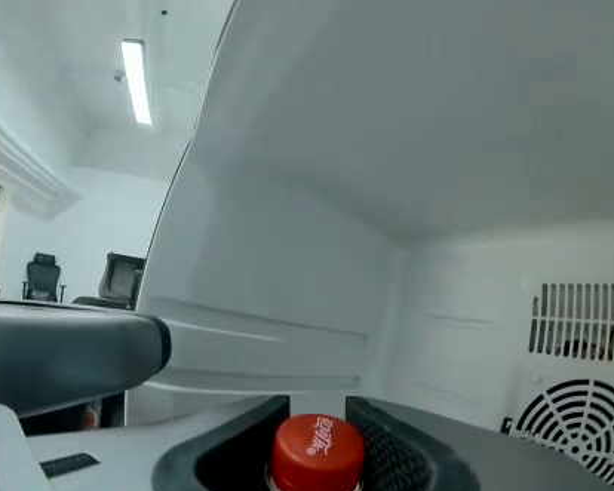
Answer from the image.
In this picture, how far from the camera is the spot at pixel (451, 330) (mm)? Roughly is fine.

155 millimetres.

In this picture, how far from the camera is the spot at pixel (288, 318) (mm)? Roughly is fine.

155 millimetres.

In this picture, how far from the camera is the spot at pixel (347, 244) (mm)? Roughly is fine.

187 millimetres.

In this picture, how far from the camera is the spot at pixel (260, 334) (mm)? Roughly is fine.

143 millimetres.

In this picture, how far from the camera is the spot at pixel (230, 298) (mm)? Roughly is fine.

138 millimetres.

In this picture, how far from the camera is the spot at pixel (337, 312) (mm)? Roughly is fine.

176 millimetres.

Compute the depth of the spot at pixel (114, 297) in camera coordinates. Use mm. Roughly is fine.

581 millimetres.

